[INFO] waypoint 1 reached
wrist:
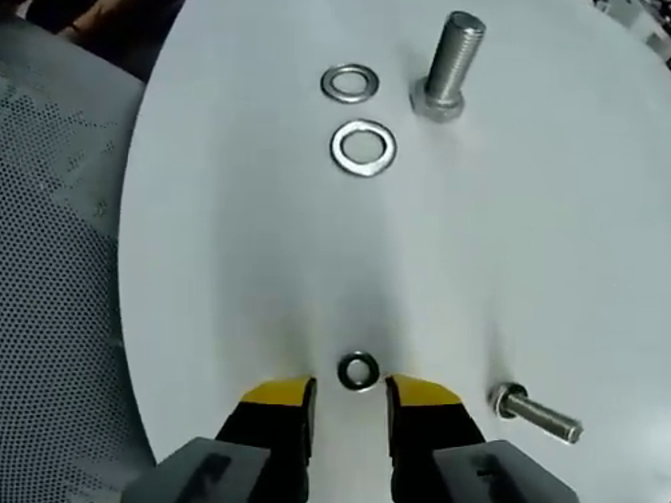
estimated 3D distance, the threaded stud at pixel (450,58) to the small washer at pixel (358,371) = 16.0 centimeters
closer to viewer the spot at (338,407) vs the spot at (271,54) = the spot at (338,407)
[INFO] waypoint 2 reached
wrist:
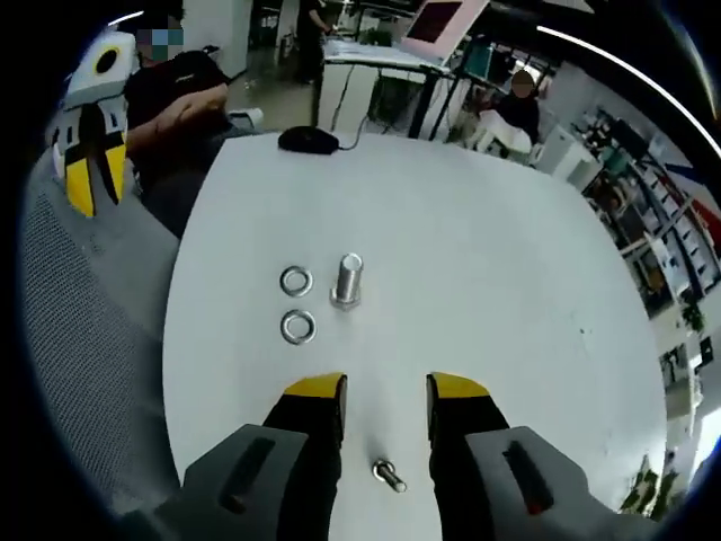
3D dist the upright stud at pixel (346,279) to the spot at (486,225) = 28.7 centimeters
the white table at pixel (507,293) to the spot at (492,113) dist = 205.3 centimeters
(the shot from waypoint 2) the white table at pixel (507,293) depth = 30.2 centimeters
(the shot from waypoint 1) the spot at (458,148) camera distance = 14.6 centimeters
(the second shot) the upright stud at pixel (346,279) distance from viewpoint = 20.3 centimeters
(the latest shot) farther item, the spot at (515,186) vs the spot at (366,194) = the spot at (515,186)
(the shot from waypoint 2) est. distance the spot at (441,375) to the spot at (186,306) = 26.0 centimeters
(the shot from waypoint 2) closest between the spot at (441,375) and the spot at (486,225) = the spot at (441,375)
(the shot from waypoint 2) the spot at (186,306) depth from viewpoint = 19.9 centimeters
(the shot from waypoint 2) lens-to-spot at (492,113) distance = 156.2 centimeters
